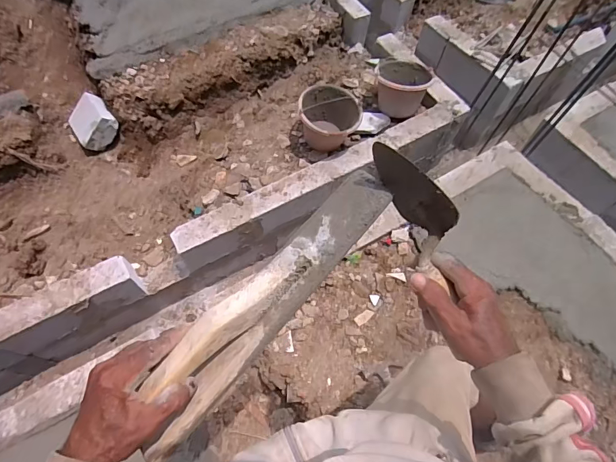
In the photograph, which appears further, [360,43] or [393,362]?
[360,43]

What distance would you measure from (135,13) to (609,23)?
247.4cm

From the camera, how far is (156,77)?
1850 mm

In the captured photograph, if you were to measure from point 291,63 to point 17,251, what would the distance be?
4.809ft

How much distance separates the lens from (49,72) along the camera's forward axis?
2.206 meters

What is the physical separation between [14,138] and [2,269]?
23.79 inches

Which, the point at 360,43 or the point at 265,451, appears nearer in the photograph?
the point at 265,451

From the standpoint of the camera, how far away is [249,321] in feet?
1.377

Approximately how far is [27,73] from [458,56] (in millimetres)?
2228

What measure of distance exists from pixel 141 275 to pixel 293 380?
2.429ft

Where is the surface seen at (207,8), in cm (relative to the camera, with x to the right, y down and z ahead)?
(-51.2, -112.7, 204.2)

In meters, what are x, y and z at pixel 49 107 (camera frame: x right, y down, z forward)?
(-1.290, -0.618, 2.009)

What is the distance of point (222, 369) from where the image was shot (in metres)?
0.433

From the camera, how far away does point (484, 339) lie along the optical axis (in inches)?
15.21

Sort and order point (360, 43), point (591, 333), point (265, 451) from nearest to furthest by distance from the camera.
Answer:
point (265, 451)
point (591, 333)
point (360, 43)

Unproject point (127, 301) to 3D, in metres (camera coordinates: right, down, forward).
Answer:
(-0.664, 0.260, 1.484)

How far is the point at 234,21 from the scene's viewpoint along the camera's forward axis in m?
2.015

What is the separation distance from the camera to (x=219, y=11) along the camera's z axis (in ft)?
6.682

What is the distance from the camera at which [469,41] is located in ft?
6.423

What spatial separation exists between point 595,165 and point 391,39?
104.0cm

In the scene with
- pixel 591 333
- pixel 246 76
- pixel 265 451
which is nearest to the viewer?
pixel 265 451

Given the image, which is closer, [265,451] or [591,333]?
[265,451]

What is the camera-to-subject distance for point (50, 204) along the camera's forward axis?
176.7cm
